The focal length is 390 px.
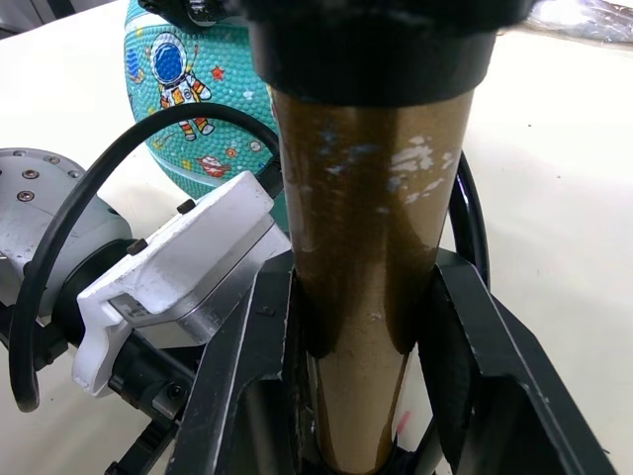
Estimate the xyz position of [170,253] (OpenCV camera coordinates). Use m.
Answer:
(-0.035, 0.004, 0.091)

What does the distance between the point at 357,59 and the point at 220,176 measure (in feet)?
0.429

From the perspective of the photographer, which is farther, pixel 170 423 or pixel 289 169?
pixel 170 423

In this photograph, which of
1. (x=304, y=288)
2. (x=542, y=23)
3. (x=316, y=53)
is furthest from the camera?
(x=542, y=23)

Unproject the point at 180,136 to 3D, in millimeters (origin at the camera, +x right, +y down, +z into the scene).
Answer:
(-59, -43, 166)

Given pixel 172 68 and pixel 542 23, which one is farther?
pixel 542 23

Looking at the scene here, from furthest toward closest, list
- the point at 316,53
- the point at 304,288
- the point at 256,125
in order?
the point at 256,125 > the point at 304,288 > the point at 316,53

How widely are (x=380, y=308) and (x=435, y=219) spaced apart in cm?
1.8

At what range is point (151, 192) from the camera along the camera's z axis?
0.817ft

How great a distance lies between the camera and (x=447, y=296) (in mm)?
67

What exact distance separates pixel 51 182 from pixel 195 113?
6.6 centimetres

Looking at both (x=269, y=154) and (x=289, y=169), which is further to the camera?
(x=269, y=154)

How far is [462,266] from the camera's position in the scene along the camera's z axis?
7.3 cm

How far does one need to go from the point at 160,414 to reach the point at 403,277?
0.098 m

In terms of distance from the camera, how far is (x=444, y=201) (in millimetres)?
60

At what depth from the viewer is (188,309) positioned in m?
0.093

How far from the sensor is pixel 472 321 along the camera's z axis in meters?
0.061

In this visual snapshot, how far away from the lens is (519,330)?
0.061m

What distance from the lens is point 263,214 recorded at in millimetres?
106

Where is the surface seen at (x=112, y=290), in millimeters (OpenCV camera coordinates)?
(-51, 14, 96)

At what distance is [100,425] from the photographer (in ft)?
0.506

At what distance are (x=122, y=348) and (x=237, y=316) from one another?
72mm

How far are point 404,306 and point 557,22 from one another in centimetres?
47.7
